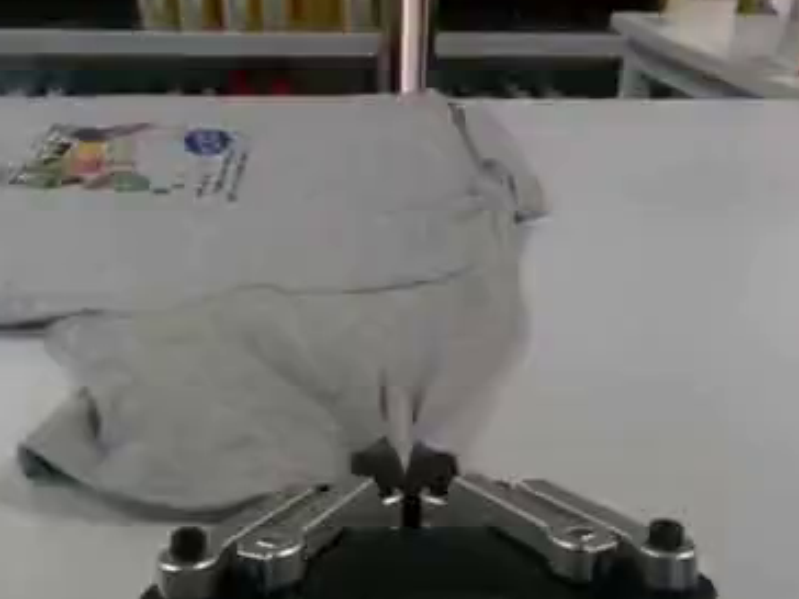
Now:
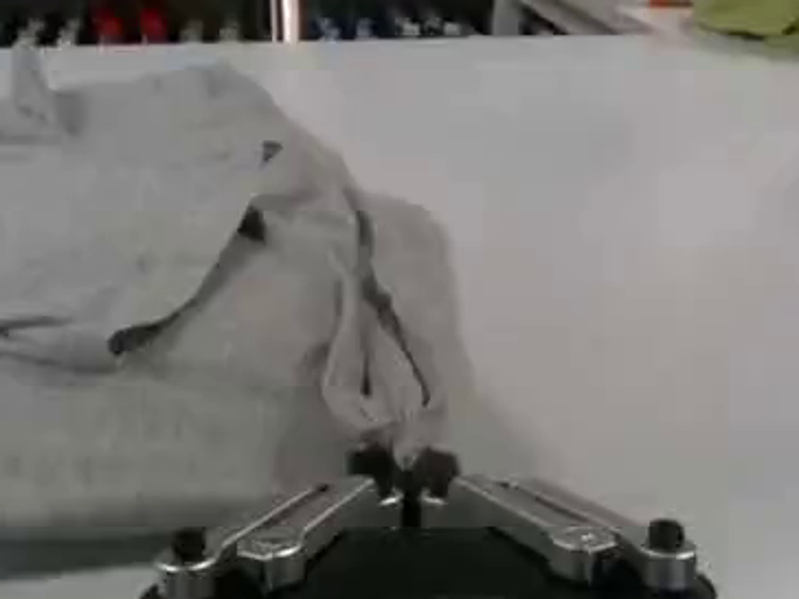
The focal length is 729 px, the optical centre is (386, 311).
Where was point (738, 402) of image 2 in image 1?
out of view
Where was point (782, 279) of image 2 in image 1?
out of view
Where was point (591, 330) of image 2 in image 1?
out of view
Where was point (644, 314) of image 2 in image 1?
out of view
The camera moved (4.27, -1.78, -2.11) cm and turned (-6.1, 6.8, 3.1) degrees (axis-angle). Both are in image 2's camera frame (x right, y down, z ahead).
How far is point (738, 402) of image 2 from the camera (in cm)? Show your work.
Same point in image 1: out of view, so can't triangulate
Depth ≈ 28.1 cm
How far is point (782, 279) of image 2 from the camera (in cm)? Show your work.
Same point in image 1: out of view, so can't triangulate
Depth ≈ 35.6 cm
